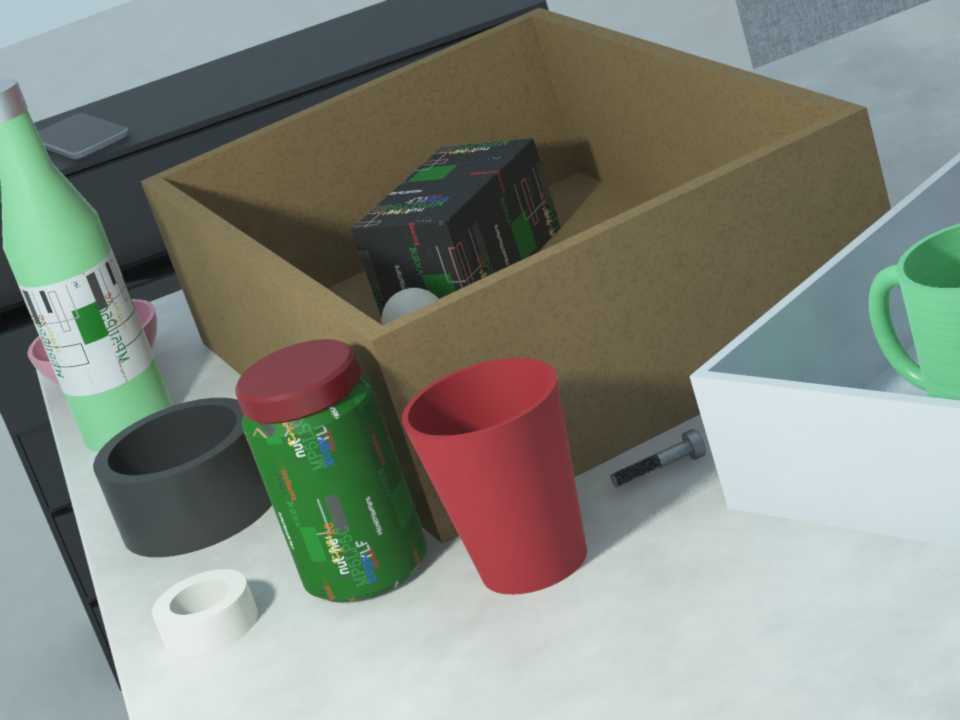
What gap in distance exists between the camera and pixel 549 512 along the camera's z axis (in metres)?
1.108

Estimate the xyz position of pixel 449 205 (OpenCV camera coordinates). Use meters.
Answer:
(-0.019, -0.096, 1.437)

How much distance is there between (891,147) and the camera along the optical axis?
149.5cm

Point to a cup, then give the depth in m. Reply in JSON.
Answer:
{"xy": [503, 470], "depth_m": 1.088}

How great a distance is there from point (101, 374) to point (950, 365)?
560mm

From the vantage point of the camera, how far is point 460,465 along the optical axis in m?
1.088

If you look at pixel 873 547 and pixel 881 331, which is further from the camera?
pixel 881 331

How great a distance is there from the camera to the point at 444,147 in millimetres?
1539

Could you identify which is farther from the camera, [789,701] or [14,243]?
[14,243]

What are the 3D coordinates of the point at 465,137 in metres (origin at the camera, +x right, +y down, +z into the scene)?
(-0.010, -0.151, 1.572)

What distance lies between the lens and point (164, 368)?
152.5 cm

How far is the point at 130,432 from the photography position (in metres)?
1.322

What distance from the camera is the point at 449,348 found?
1167 mm

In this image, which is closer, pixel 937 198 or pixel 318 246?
pixel 937 198

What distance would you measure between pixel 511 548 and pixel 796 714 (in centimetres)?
19.2

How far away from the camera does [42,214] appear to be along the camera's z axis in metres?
1.371

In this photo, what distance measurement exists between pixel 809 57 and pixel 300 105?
2.843 feet

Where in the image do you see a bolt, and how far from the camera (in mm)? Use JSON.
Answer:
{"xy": [662, 458], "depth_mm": 1188}

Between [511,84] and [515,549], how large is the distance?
541 mm
